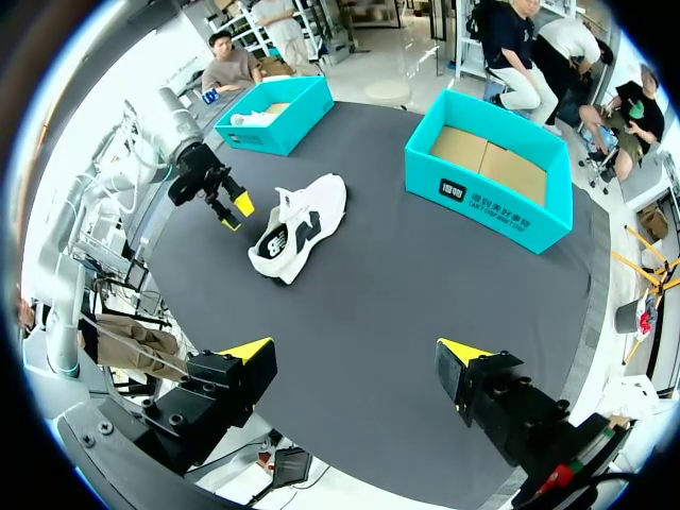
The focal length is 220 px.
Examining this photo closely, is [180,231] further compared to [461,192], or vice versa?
[180,231]

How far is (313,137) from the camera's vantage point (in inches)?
25.46

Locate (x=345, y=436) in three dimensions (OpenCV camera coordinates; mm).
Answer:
(-23, 372, 369)

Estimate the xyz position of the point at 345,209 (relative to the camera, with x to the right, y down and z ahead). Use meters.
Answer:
(-0.026, -0.125, 0.530)

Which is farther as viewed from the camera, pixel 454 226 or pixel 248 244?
pixel 248 244

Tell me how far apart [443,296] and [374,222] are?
22.4cm

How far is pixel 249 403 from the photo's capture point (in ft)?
0.238

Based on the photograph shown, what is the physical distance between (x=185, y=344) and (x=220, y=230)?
4.930ft

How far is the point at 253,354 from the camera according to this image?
0.083 meters

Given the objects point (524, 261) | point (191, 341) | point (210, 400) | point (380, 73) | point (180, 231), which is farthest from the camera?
point (380, 73)

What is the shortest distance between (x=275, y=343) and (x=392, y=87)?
1623 millimetres

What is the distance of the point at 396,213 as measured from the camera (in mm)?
501

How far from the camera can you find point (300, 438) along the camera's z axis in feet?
1.250

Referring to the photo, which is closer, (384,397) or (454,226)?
(384,397)

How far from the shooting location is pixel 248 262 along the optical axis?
1.787ft

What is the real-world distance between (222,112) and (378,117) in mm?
1122

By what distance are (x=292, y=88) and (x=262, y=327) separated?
0.865 meters

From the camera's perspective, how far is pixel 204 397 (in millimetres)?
51

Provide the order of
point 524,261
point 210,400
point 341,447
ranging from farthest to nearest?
point 524,261
point 341,447
point 210,400

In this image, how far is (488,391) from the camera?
0.061 meters

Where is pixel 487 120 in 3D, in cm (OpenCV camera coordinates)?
(35.9, -38.8, 44.7)

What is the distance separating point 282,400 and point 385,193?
0.546m

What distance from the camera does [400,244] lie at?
476mm
